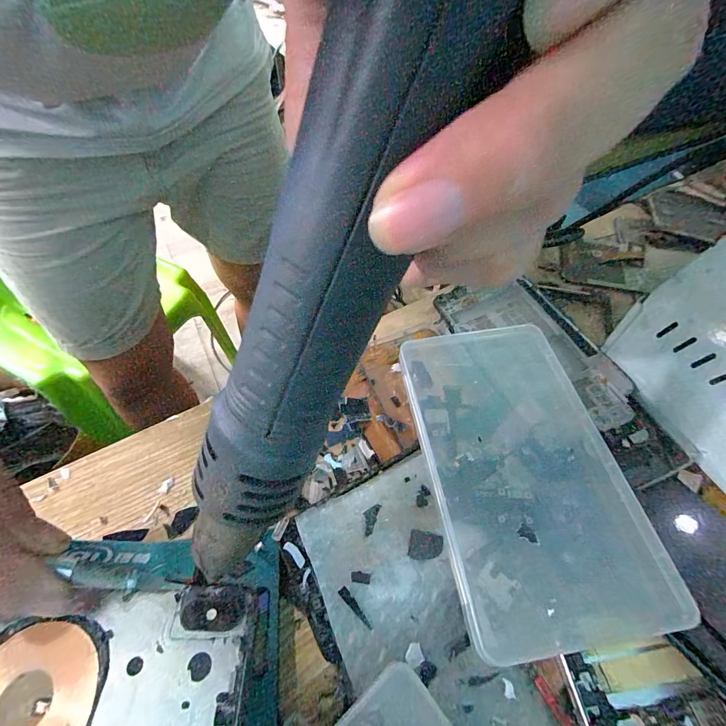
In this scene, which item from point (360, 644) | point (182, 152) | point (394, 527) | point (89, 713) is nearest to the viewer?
point (89, 713)

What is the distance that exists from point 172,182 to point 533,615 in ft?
1.819

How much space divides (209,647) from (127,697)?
0.097ft

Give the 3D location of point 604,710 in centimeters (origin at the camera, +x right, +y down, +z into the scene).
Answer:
(11.1, 16.0, 16.9)

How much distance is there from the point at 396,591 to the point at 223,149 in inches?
20.15

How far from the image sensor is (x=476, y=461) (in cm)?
22.1

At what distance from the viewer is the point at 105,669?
0.139m

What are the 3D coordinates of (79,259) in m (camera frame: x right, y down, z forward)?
(-0.334, -0.122, 0.433)

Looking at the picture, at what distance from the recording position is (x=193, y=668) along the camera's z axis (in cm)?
14.1

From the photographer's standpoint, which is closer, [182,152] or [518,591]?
[518,591]

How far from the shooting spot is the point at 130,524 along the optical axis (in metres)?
0.228

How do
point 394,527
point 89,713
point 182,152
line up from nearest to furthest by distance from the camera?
point 89,713
point 394,527
point 182,152

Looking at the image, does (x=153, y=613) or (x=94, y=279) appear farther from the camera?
(x=94, y=279)

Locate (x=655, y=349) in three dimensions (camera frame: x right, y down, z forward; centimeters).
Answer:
(19.3, -0.9, 24.3)

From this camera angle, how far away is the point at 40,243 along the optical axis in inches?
15.82

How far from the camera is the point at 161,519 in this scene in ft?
0.765

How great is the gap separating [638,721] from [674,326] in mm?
206

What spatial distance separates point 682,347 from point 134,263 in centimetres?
57.3

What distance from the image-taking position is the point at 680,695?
0.578 ft

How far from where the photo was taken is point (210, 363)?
1.206 metres

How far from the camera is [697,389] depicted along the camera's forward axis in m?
0.225

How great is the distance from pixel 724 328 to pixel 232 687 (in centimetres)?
29.1

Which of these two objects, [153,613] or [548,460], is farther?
[548,460]
